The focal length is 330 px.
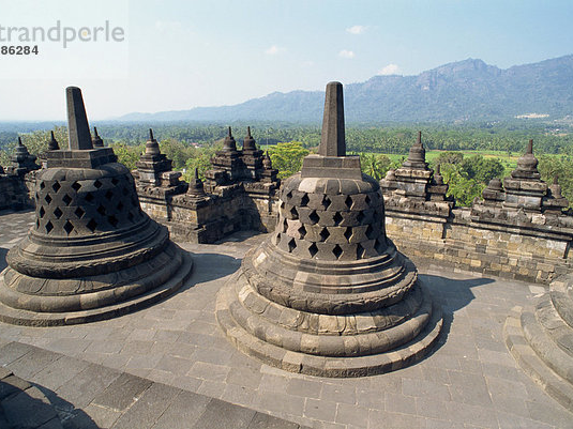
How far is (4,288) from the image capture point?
6400 millimetres

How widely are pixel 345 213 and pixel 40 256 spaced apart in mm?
5758

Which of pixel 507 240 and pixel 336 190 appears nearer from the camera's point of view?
pixel 336 190

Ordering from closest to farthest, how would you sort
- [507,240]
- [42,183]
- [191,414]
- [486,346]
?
[191,414] < [486,346] < [42,183] < [507,240]

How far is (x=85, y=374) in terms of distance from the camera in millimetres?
3462

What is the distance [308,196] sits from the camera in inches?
215

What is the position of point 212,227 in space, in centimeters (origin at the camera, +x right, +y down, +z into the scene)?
(-274, 48, 1242)

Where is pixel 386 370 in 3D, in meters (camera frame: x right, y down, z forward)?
(1.45, 2.27, 4.84)

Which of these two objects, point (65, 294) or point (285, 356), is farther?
point (65, 294)

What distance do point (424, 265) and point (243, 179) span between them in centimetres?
833

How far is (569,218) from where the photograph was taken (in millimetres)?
8680

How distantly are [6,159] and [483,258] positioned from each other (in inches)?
2173

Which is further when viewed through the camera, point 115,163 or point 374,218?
point 115,163

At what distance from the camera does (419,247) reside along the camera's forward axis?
10.9 m

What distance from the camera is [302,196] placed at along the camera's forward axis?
5491 mm

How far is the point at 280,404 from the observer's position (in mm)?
4259

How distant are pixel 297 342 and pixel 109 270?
4009 mm

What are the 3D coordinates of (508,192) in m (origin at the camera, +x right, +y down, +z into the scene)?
(6.74, -0.69, 10.10)

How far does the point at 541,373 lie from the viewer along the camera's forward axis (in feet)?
15.0

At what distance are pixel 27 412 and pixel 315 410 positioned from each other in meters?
3.01

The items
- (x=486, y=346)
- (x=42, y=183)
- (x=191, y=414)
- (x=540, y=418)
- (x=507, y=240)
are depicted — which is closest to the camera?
(x=191, y=414)

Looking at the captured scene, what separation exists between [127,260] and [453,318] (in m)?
6.38

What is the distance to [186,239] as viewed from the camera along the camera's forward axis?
1192cm
